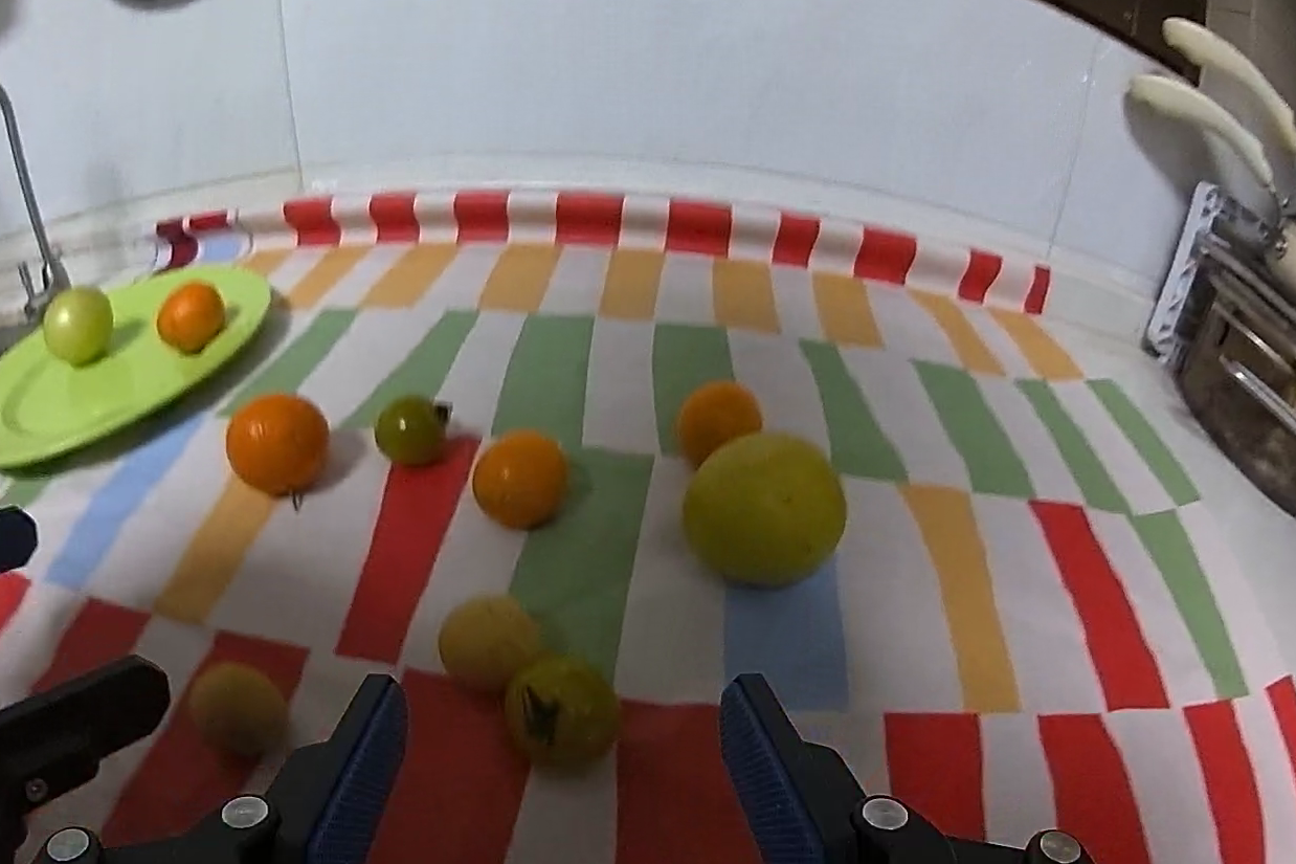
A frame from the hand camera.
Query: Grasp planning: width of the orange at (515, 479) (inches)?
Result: 1.2in
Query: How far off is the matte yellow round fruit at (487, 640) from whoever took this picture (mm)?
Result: 167mm
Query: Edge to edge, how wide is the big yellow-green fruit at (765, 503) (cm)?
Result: 5.0cm
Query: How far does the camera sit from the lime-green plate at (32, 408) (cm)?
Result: 28.6cm
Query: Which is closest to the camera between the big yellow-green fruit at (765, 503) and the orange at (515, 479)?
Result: The big yellow-green fruit
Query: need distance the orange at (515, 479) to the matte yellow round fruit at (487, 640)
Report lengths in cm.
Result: 6.4cm
